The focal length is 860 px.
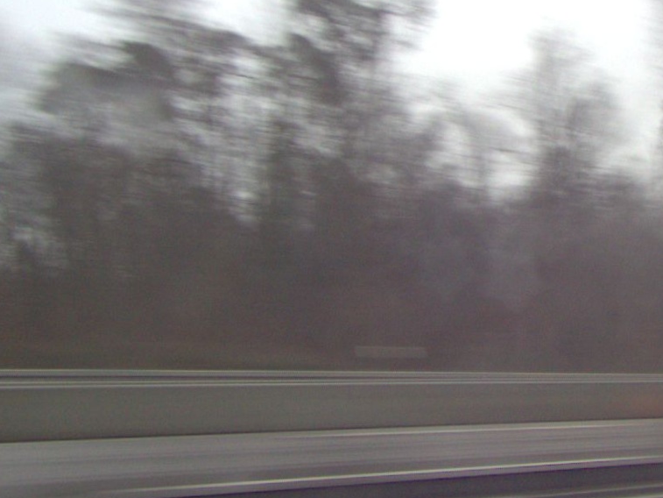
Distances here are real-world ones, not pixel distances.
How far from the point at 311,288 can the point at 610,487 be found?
3078 centimetres

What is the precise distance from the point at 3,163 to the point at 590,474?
37.1 meters

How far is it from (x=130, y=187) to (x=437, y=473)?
30765 mm

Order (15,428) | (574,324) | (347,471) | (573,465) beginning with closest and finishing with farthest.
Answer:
(15,428) → (347,471) → (573,465) → (574,324)

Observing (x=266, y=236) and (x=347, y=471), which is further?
(x=266, y=236)

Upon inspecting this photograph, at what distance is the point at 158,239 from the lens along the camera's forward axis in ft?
134

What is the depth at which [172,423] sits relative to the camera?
325 cm

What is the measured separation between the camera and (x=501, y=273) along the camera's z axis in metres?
36.8

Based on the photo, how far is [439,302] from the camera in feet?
108

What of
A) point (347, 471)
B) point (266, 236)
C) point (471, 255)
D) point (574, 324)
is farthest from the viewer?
point (471, 255)

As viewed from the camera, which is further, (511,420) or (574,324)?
(574,324)

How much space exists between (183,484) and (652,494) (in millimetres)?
2076

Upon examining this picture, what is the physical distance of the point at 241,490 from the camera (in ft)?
12.9

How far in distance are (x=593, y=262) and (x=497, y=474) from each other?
30.9 metres

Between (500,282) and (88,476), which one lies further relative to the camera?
(500,282)

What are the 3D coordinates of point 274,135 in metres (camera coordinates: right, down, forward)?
(-3.02, -6.28, 52.76)

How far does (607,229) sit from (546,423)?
110ft

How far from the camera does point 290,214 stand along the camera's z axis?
5176cm

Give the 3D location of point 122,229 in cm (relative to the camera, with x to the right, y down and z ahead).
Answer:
(-731, -61, 3351)

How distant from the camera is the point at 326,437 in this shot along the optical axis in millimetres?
3589

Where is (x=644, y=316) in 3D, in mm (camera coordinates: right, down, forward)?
(13030, 2596, 34422)

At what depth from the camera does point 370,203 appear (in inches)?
1700

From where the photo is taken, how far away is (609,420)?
3995 millimetres
